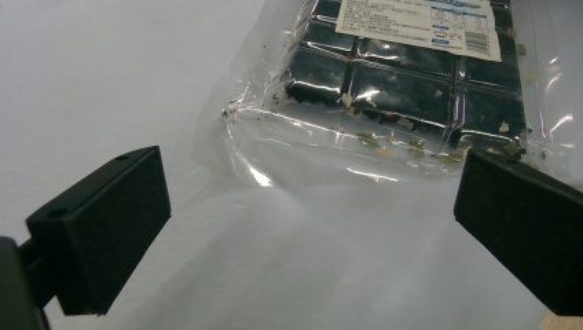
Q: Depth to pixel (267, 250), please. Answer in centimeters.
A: 12.7
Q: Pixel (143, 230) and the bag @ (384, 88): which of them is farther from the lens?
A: bag @ (384, 88)
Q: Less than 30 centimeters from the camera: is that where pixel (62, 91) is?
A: yes
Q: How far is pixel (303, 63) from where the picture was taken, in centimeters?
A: 16.2
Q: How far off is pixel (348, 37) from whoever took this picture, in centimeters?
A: 17.2
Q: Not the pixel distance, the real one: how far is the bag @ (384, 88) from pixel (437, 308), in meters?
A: 0.105
